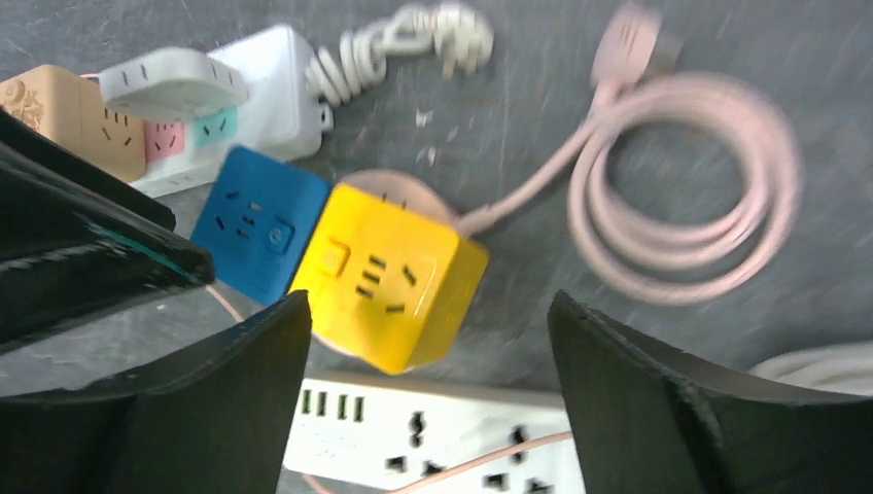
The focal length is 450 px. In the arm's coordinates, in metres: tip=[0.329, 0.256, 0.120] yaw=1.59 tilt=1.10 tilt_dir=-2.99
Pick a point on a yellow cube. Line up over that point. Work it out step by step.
Yellow cube: at (396, 283)
Where the gripper would land: (446, 303)
Gap right in the image ≈ -0.017 m
Gap up in the image ≈ 0.007 m
Image right, in the arm's axes = (cos(yaw), sin(yaw)) = (cos(1.59), sin(1.59)) = (-0.019, 1.000)
Image up, in the arm's axes = (-sin(yaw), cos(yaw)) = (-1.000, -0.019)
Move = gap right × image right + gap up × image up = -0.017 × (-0.019, 1.000) + 0.007 × (-1.000, -0.019) = (-0.007, -0.017) m
New position = tip + move = (0.329, 0.256) + (-0.007, -0.017) = (0.322, 0.239) m
Distance to move = √((-0.007)² + (-0.017)²) = 0.018 m
Lined up to begin with (within 0.02 m)? 0.018 < 0.02, so yes
